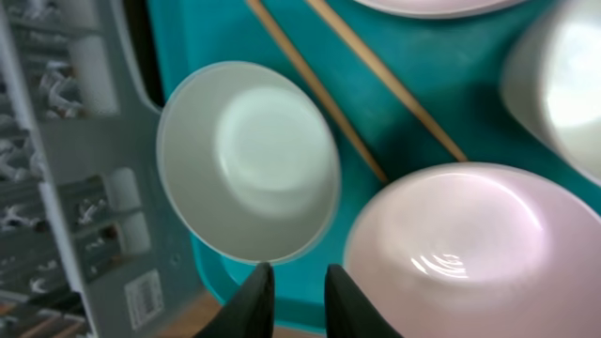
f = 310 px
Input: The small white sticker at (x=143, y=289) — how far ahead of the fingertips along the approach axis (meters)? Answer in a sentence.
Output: Ignoring sideways offset, the small white sticker at (x=143, y=289) is ahead of the fingertips along the tool axis by 0.082 m.
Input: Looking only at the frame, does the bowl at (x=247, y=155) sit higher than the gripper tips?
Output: Yes.
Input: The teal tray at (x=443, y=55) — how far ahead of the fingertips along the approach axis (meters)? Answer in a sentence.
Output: Ignoring sideways offset, the teal tray at (x=443, y=55) is ahead of the fingertips along the tool axis by 0.109 m.
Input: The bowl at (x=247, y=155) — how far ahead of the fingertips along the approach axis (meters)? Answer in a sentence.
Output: Ignoring sideways offset, the bowl at (x=247, y=155) is ahead of the fingertips along the tool axis by 0.136 m.
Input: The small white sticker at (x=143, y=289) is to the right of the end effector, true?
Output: No.
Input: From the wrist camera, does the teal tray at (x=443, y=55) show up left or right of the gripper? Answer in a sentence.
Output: To grasp the teal tray at (x=443, y=55), the jaws have to slide right.
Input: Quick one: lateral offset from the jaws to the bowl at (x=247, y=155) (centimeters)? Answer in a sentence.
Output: In the left-right direction, the bowl at (x=247, y=155) is displaced from the claw by 3.8 cm left.
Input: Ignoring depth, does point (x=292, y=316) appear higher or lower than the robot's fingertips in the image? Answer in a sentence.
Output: In the image, point (x=292, y=316) appears lower than the robot's fingertips.
